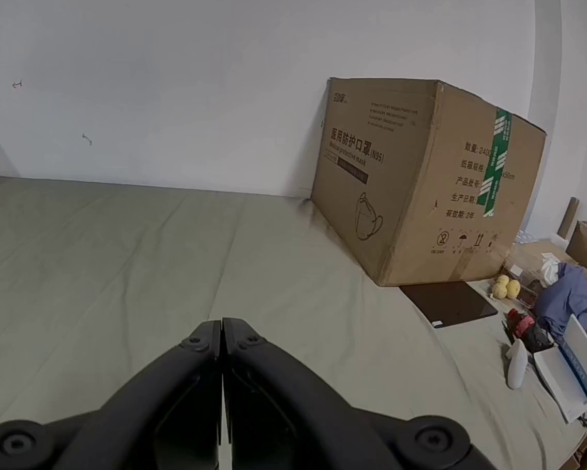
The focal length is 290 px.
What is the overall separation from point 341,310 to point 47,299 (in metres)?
0.58

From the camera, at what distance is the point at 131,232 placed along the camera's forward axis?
0.69 meters

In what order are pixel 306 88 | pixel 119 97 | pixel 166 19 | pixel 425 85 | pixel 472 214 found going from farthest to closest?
pixel 306 88 > pixel 119 97 > pixel 166 19 > pixel 472 214 > pixel 425 85

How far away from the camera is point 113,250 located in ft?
1.97

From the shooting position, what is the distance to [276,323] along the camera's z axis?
1.772 ft

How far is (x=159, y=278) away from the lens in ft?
1.84

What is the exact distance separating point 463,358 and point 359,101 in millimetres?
745

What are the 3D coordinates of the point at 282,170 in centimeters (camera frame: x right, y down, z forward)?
(-4.2, -25.6, 115.1)

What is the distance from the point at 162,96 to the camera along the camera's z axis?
885mm

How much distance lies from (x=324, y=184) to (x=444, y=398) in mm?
827

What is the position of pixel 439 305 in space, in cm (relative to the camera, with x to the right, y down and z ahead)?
(37.3, 18.2, 69.0)

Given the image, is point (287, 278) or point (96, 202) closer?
point (287, 278)

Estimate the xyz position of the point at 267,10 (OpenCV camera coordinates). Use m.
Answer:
(-0.055, -0.792, 0.840)

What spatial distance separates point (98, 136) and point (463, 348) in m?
1.29

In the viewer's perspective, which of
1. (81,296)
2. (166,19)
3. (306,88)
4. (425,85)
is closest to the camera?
(81,296)

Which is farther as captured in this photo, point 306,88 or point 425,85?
point 306,88

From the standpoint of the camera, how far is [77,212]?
0.70 meters

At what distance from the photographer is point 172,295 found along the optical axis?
0.53 metres

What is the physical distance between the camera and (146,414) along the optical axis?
54 millimetres

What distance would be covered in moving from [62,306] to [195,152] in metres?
0.76

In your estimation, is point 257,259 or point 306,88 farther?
point 306,88

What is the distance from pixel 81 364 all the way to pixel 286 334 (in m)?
0.34

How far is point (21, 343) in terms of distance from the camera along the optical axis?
30.8 cm
